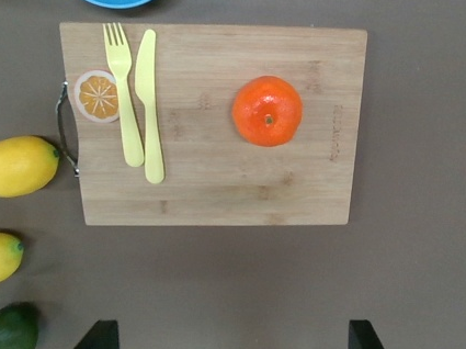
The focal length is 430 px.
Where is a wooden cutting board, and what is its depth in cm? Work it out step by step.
Location: (225, 180)
Endpoints: (76, 124), (357, 124)
Size in pixels = 357 − 76 = 281 px
Physical size ≈ 32.4 cm
Distance = focal length × physical size / size in pixels = 430 × 32.4 / 281 = 49.6 cm
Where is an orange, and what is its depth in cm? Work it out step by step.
Location: (265, 112)
Endpoints: (267, 76), (267, 146)
Size in pixels = 146 − 76 = 70 px
Physical size ≈ 7.3 cm
Distance = focal length × physical size / size in pixels = 430 × 7.3 / 70 = 44.8 cm
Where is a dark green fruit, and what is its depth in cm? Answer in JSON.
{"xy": [10, 330], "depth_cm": 52.6}
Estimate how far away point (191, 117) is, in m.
0.49
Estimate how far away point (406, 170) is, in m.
0.54
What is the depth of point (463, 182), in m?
0.55
